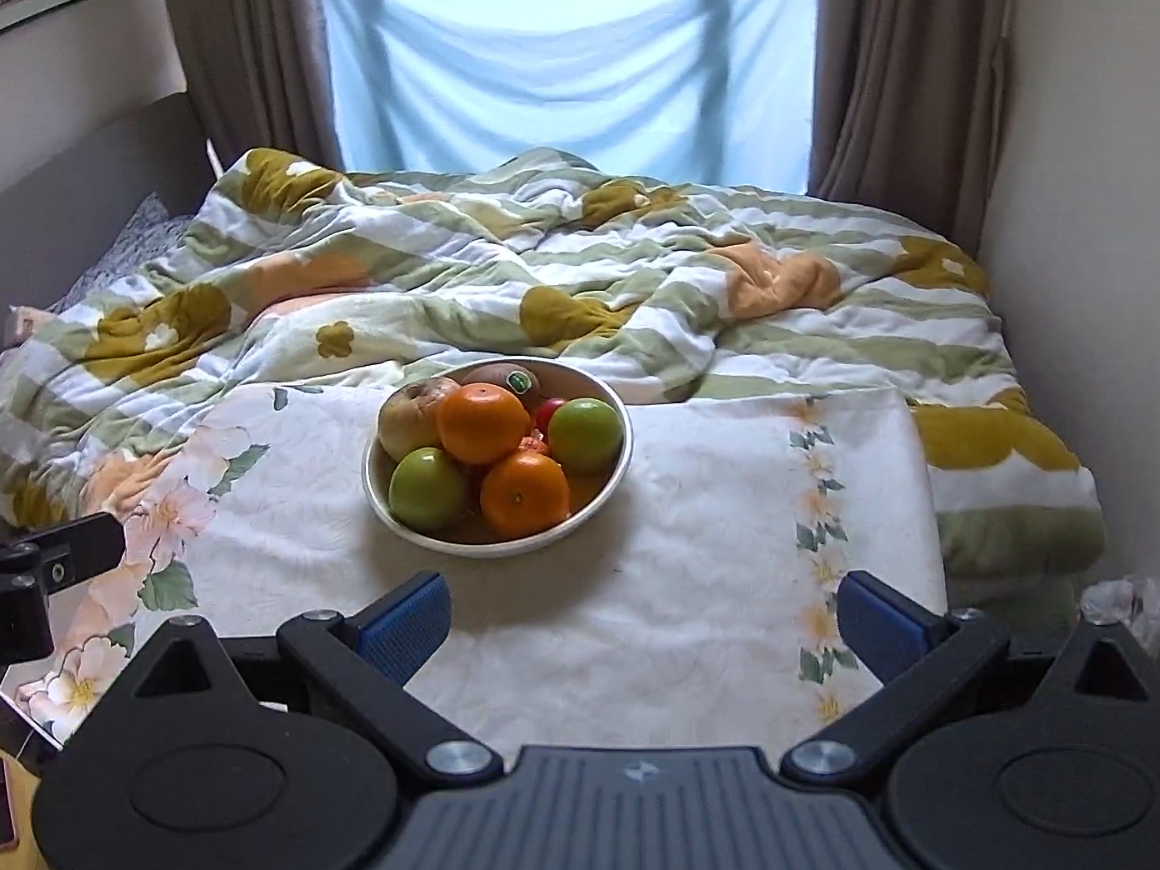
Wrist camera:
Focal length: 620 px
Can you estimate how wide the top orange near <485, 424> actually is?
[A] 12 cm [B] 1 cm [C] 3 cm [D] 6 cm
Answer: D
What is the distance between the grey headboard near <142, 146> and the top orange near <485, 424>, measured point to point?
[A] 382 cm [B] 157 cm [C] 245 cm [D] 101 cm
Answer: B
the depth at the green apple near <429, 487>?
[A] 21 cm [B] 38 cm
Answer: B
